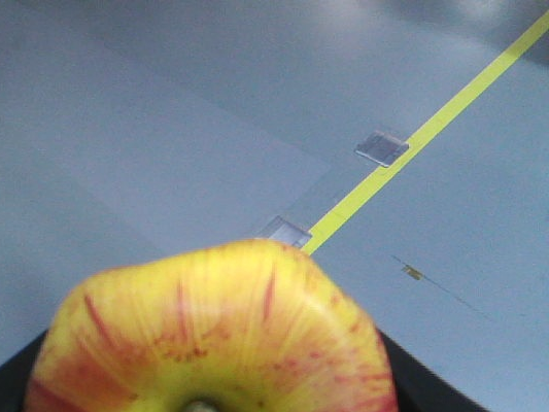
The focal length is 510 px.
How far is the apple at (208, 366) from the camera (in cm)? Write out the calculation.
Actual span: about 6.2 cm
Endpoints: (33, 366), (389, 366)
Span in pixels = 389 - 33 = 356 px
Depth = focal length * actual span / span in pixels = 510 * 6.2 / 356 = 8.9 cm
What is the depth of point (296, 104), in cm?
172.8
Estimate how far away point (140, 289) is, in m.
0.087
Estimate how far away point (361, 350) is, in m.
0.088
